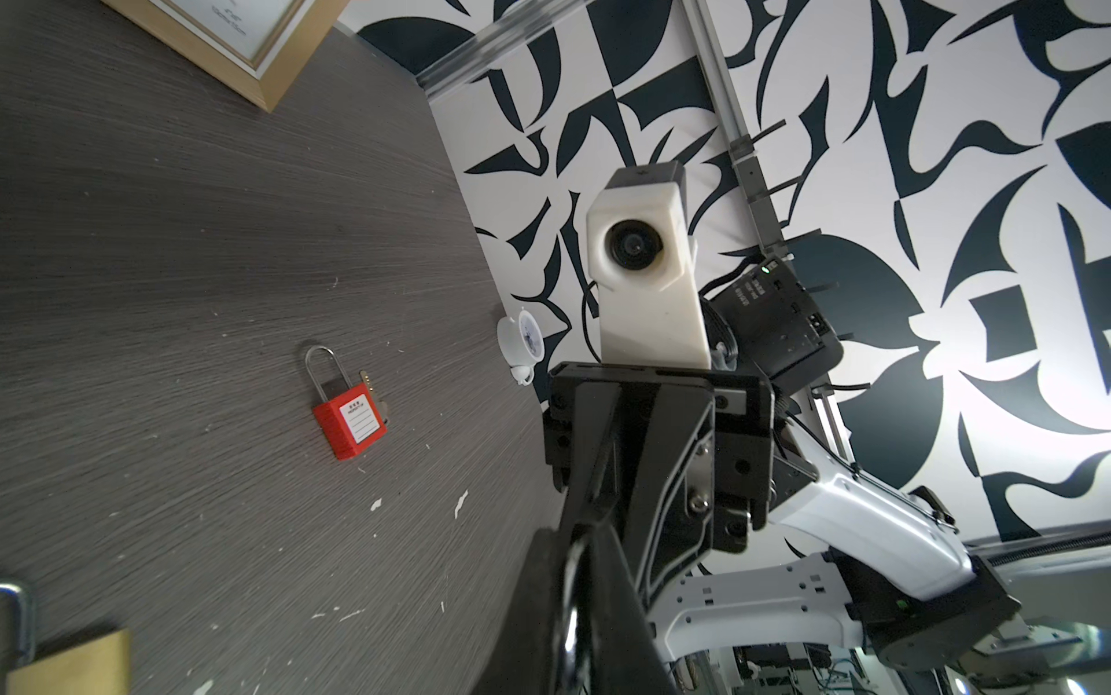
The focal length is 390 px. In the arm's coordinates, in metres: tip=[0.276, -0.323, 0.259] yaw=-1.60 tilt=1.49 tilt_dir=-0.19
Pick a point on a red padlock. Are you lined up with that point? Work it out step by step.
Red padlock: pixel (349, 416)
Where the gripper would land if lowered vertically: below the picture
Gap right in the picture ≈ 0.047 m
Gap up in the picture ≈ 0.166 m
Picture right, in the arm's axes = (cos(yaw), sin(yaw)) = (cos(-1.60), sin(-1.60)) = (-0.029, -1.000)
Picture up, in the arm's axes = (-sin(yaw), cos(yaw)) = (1.000, -0.029)
Move = gap right × picture right + gap up × picture up = 0.047 × (-0.029, -1.000) + 0.166 × (1.000, -0.029) = (0.165, -0.052) m
Target = tip + move = (0.276, -0.323) + (0.165, -0.052) = (0.441, -0.375) m
Distance to move = √(0.165² + (-0.052)²) = 0.173 m
Lined up (within 0.02 m)? 0.173 ≥ 0.02, so no
